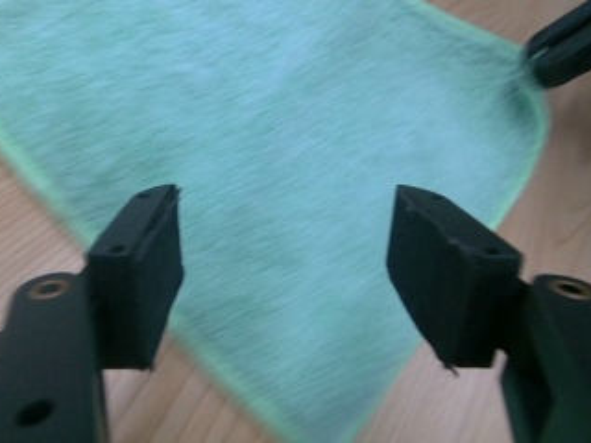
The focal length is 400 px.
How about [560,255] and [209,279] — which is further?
[560,255]

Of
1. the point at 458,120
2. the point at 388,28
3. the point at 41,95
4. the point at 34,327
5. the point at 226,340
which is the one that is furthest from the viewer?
the point at 388,28

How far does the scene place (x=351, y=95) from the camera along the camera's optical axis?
221 millimetres

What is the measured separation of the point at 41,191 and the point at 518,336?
15.9 centimetres

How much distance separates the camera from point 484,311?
8.0cm

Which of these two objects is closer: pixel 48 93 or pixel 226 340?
pixel 226 340

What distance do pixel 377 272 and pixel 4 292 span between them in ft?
0.469

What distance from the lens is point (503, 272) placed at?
0.256ft

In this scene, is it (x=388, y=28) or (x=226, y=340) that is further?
(x=388, y=28)

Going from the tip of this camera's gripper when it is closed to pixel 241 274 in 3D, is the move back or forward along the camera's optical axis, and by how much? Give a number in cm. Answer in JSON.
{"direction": "forward", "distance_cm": 4.9}

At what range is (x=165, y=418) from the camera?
0.417 ft

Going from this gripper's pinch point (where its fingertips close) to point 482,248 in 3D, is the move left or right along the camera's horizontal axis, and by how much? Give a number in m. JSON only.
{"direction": "right", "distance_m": 0.041}

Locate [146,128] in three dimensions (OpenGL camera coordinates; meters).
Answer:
(-0.066, 0.042, -0.173)

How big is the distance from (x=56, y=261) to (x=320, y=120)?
0.449 ft

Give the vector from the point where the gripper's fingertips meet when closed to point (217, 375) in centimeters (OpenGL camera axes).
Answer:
(-2.3, -5.8, -3.0)

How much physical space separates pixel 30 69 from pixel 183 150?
0.257 ft

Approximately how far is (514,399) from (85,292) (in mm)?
79

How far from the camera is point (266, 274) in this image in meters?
0.160

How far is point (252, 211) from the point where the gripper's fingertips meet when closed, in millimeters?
65

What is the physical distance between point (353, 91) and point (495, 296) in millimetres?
168

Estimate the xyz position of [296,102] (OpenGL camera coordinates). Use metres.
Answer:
(0.000, 0.061, -0.207)

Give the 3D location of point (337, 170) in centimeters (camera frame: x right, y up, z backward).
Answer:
(1.9, 2.4, -19.5)

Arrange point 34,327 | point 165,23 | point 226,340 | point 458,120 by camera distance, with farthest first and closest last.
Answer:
point 458,120, point 165,23, point 226,340, point 34,327

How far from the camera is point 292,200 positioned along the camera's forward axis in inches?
7.08

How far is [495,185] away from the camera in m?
0.223

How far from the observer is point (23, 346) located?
2.27 inches

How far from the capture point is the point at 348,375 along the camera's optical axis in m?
0.152
